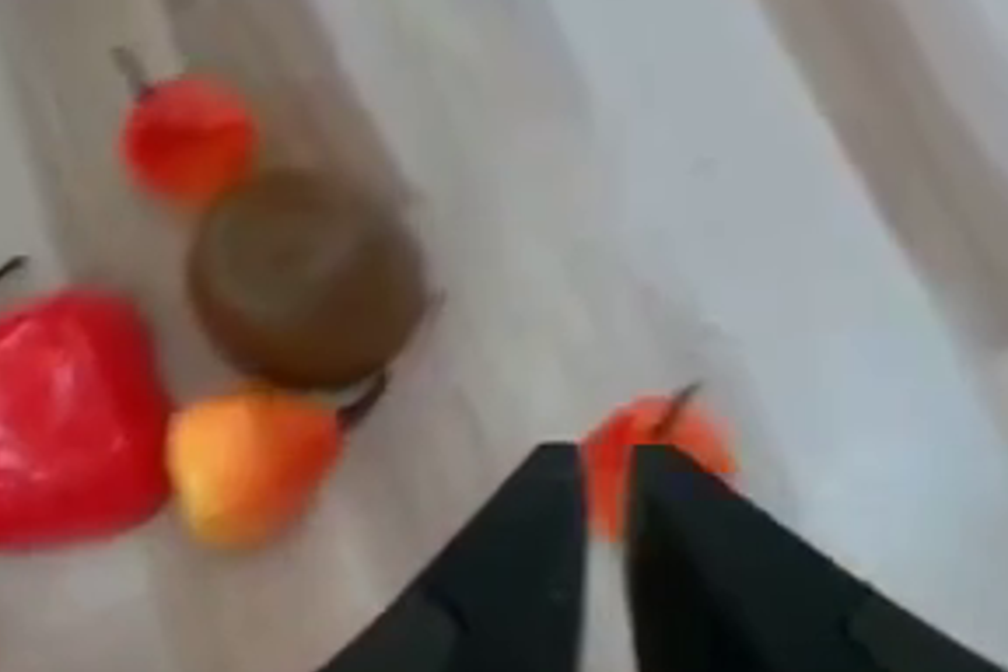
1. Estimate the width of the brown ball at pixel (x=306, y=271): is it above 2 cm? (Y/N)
Y.
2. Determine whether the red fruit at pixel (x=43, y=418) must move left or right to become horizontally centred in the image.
Right.
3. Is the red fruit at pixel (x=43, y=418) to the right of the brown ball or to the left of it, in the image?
Left.
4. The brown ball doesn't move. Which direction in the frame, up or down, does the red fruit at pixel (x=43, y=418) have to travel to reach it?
Up.
